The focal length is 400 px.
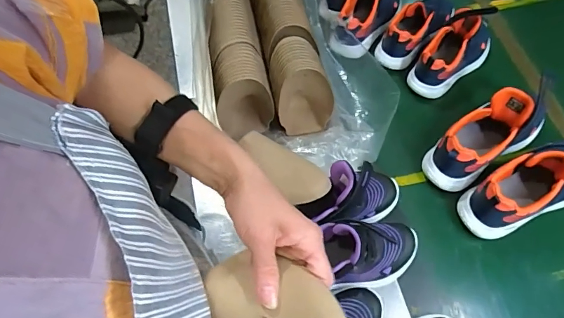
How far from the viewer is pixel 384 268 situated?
21.14 inches

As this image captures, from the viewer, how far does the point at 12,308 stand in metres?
0.18

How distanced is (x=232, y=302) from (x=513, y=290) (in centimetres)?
45.7

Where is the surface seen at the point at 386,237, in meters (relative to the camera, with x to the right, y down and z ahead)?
(0.143, 0.107, 0.542)

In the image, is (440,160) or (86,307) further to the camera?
(440,160)

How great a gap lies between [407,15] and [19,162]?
719 mm

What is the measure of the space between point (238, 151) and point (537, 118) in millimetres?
560

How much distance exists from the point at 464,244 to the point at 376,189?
0.584ft

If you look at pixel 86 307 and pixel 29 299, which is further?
pixel 86 307

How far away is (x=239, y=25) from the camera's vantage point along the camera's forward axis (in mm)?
624

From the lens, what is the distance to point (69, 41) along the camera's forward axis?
32.1 centimetres

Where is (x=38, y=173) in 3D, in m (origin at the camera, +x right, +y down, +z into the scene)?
(-0.122, 0.007, 0.211)

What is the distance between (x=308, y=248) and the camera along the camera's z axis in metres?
0.34

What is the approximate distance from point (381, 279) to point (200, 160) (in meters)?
0.32

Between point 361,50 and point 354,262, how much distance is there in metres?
0.42

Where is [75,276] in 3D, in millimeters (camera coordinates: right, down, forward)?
(-103, 59, 209)

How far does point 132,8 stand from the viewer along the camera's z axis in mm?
1759

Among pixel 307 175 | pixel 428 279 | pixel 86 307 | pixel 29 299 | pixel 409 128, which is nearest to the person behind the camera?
pixel 29 299

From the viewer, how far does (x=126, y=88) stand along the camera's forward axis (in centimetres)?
37.3

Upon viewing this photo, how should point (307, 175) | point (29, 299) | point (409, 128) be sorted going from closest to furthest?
point (29, 299)
point (307, 175)
point (409, 128)

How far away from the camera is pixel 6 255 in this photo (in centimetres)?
18.4

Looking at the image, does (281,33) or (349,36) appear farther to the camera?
(349,36)

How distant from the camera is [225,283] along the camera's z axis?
350 millimetres
